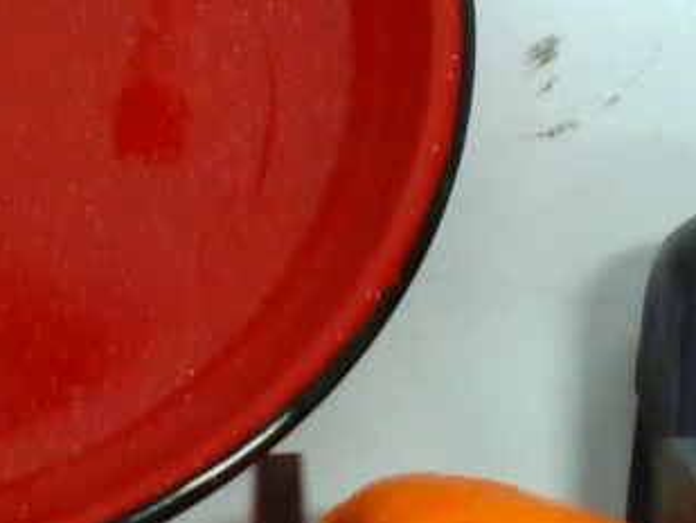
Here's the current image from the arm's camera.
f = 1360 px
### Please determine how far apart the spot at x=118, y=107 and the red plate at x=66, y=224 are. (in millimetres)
The distance is about 29 mm.

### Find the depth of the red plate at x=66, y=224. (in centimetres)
Roughly 26.5 cm.

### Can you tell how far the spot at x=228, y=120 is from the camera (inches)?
10.9 in.

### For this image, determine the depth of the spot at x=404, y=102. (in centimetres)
It's about 26.2 cm away.

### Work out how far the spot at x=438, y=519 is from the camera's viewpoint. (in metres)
Around 0.172 m.

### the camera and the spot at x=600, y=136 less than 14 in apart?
yes

